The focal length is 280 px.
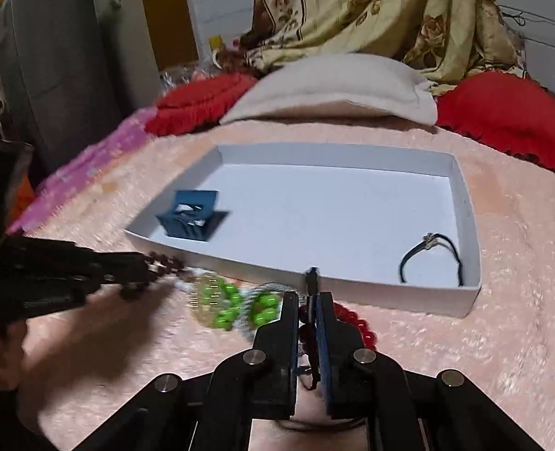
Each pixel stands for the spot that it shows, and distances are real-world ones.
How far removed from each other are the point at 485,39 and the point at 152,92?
69.96 inches

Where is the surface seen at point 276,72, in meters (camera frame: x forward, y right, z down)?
(0.564, -0.008, -0.337)

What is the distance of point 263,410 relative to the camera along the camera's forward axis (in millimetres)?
63

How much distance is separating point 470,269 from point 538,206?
179mm

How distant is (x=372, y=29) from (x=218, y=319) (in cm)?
94.3

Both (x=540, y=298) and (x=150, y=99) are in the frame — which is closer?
(x=540, y=298)

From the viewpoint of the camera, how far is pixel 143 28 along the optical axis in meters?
1.27

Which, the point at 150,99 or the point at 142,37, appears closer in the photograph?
the point at 142,37

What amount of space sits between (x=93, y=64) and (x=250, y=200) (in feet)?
5.10

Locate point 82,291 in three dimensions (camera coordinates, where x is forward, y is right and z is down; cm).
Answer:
(14.3, -12.2, 4.0)

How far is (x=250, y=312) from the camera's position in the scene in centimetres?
19.4

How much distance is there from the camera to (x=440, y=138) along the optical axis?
38.1 cm

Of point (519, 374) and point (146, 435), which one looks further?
point (519, 374)

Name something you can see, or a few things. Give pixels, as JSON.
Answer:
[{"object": "grey cabinet", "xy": [54, 78]}]

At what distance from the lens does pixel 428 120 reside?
0.38 m

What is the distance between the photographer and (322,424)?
0.13 metres

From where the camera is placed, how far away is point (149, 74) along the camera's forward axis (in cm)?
146.7

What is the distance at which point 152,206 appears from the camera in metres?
0.32
